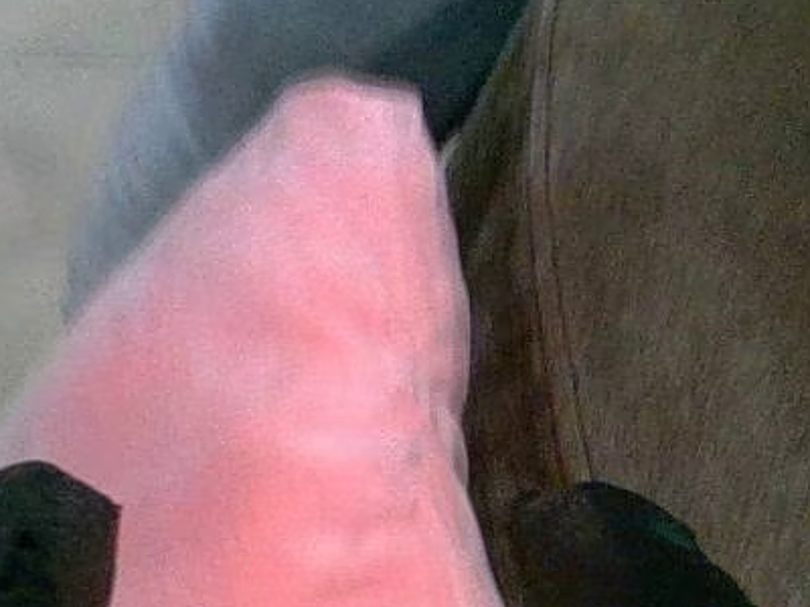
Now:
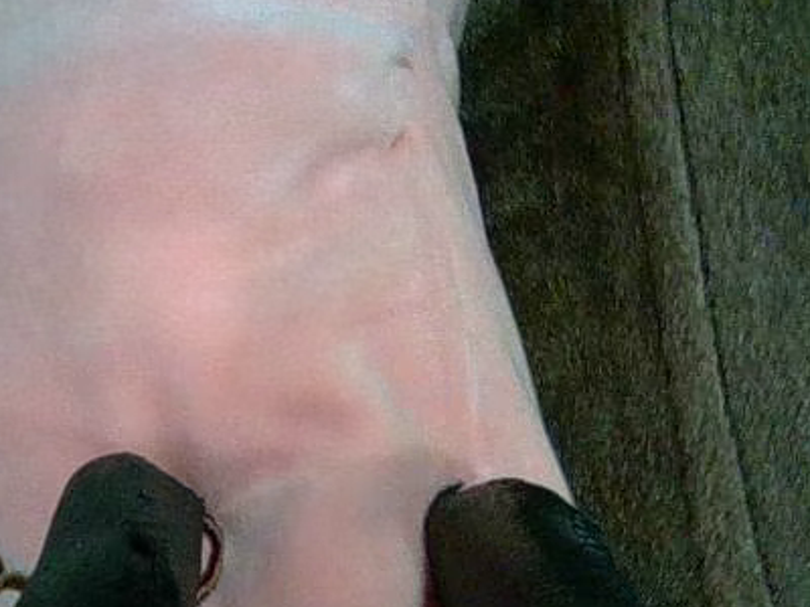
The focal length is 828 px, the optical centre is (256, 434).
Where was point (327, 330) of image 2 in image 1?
out of view
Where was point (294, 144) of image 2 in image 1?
[361, 509]
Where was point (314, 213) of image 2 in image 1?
[375, 552]
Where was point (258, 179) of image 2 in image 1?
[340, 532]
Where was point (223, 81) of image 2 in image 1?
[317, 471]
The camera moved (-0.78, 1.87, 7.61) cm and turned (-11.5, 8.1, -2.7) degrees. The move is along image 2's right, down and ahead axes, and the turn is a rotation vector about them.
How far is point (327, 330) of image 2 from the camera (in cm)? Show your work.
Match in image 1: out of view, so can't triangulate
Depth by eye ~ 10.5 cm
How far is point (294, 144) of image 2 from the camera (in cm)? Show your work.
Match in image 1: (361, 509)
Lens distortion: small
Corrected for the turn = (361, 509) rotated by (11.5, -8.1, 2.7) degrees = (243, 344)
Disparity in y = 344 - 144 = 200 px
Pixels from centre = 344 - 434 = -90 px
Depth = (focal length * move down - pixels from centre * move ahead) / disparity = (828 * 1.87 - (-90) * 7.61) / 200 = (1548.36 - (-684.9)) / 200 = 2233.26 / 200 = 11.2 cm
